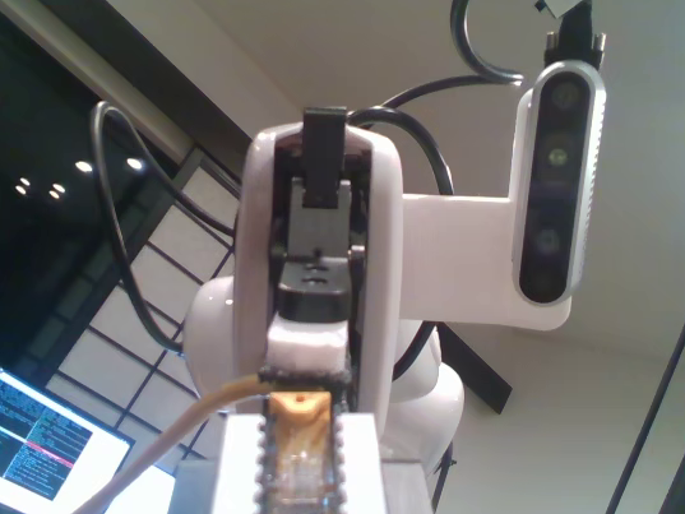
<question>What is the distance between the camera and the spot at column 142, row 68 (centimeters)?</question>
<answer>252.5 cm.</answer>
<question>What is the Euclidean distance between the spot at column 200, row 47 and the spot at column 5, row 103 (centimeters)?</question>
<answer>65.4 cm.</answer>
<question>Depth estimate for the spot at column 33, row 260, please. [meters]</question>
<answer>2.460 m.</answer>
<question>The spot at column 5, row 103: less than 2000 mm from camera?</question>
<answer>No.</answer>
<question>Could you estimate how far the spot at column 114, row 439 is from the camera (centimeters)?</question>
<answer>215.6 cm.</answer>
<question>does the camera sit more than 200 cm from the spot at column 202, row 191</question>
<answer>Yes.</answer>
